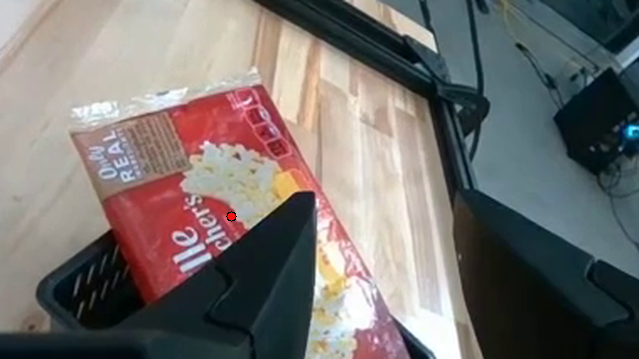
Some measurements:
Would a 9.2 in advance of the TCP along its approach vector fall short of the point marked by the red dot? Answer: nope
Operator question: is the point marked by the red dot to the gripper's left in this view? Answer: yep
